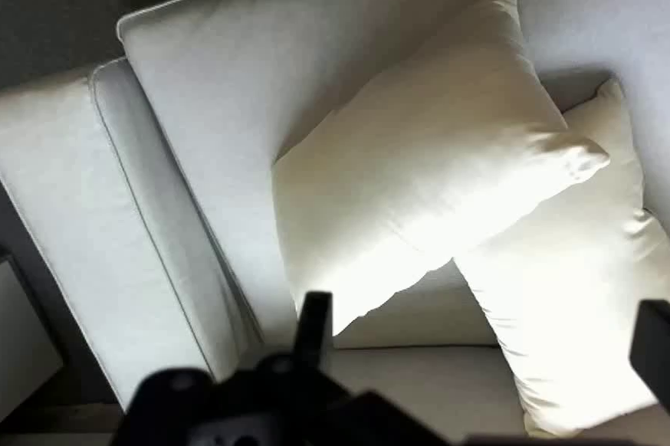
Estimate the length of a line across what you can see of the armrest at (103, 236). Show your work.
Physical size: about 27.6 cm
Edge pixels: (46, 263), (190, 197)
Size in the image = sqrt((190 - 46)^2 + (263 - 197)^2) = 158 px
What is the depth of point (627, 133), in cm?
68.1
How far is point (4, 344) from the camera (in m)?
1.81
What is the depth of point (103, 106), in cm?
79.3
